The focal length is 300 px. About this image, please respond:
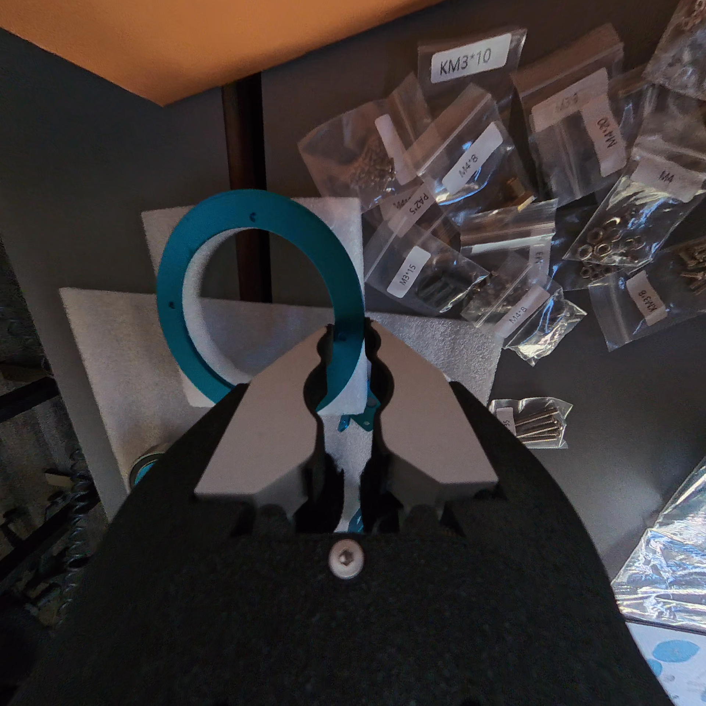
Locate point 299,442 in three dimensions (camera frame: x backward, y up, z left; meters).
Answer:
(-0.075, -0.023, 0.014)

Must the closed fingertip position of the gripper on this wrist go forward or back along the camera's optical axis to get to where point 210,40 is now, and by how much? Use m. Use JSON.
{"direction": "back", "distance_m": 0.040}

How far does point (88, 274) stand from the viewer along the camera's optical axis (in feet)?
0.628

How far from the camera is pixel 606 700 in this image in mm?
37

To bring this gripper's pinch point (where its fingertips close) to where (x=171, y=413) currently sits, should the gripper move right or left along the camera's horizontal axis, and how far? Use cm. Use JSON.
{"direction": "left", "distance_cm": 13.7}

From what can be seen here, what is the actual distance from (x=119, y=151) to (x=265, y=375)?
0.166 m

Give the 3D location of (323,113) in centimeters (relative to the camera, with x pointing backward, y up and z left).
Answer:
(-14.3, 11.6, 1.4)

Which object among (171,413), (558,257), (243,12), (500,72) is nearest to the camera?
(243,12)

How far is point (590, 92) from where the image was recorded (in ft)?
0.402

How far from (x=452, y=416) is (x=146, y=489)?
75 millimetres

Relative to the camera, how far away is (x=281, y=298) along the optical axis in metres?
0.182

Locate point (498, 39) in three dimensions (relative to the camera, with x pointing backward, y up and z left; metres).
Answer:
(-0.117, 0.124, -0.058)

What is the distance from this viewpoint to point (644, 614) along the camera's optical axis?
0.807 feet

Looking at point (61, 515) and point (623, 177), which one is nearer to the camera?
point (623, 177)

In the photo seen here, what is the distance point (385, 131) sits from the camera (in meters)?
0.134

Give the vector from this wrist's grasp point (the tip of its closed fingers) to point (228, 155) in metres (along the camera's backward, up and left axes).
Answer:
(-0.003, 0.089, 0.065)

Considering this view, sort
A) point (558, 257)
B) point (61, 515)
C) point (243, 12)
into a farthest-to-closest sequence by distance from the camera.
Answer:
point (61, 515) > point (558, 257) > point (243, 12)

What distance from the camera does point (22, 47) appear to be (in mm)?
148

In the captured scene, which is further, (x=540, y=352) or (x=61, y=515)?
(x=61, y=515)

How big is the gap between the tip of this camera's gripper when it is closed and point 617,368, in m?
0.157

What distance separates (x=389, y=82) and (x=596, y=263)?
0.132 meters

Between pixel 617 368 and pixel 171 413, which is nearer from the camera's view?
pixel 617 368

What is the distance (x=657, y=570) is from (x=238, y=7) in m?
0.411

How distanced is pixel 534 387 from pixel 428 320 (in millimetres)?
80

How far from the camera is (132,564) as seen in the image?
52mm

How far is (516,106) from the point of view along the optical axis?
13.0 cm

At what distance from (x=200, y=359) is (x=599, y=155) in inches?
8.69
